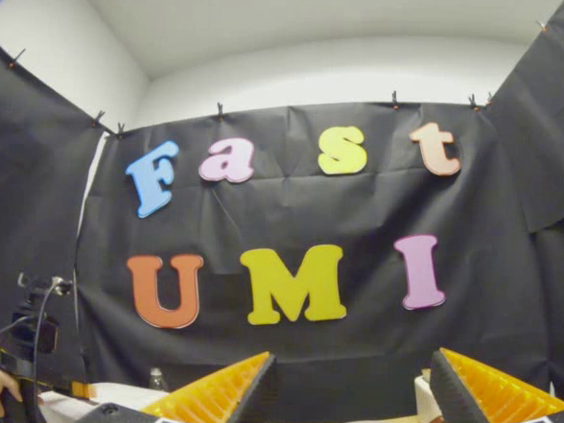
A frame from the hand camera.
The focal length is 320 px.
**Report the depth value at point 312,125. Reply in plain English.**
The depth is 52.7 in.

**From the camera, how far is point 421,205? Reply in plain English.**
Maybe 43.5 in.

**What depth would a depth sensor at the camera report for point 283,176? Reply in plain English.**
The depth is 48.8 in.

